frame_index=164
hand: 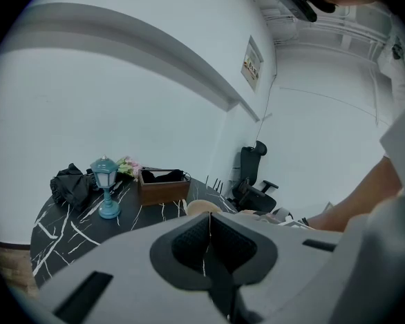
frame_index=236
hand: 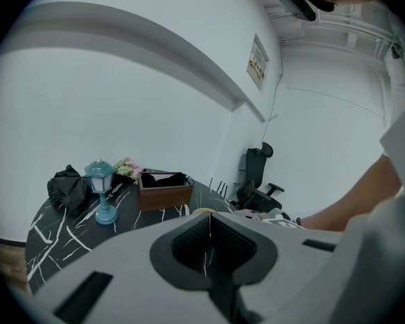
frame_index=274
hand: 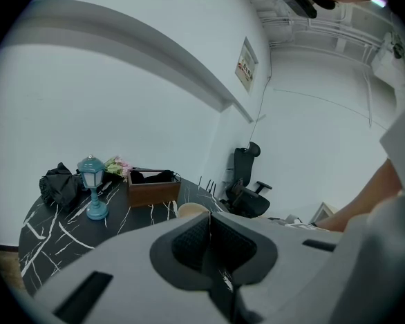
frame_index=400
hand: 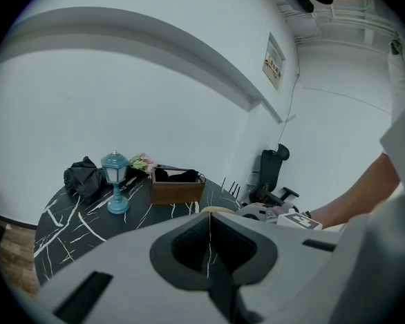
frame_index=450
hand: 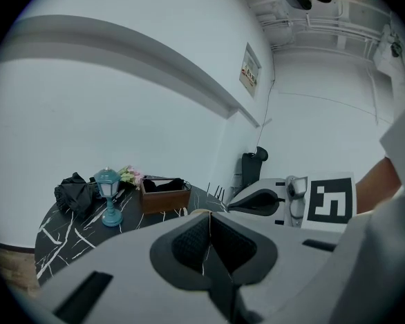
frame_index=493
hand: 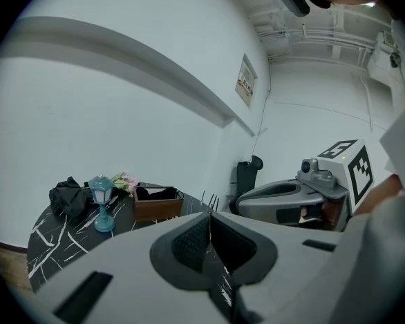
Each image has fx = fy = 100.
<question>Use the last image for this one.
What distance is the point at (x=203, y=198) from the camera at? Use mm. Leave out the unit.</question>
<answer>1160</answer>
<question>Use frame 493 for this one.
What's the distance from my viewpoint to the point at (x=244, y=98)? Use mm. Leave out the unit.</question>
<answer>1066</answer>
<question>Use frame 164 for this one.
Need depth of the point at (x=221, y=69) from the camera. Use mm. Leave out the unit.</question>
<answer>586</answer>
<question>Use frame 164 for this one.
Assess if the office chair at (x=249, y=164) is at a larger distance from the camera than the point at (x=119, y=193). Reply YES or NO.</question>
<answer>YES</answer>
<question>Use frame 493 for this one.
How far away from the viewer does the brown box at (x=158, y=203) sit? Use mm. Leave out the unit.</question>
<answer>372</answer>
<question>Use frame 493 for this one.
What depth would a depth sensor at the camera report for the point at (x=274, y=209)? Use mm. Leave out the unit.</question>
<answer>95</answer>
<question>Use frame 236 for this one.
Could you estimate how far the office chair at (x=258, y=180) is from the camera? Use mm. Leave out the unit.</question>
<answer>1302</answer>
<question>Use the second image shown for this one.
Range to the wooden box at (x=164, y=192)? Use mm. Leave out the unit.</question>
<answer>345</answer>
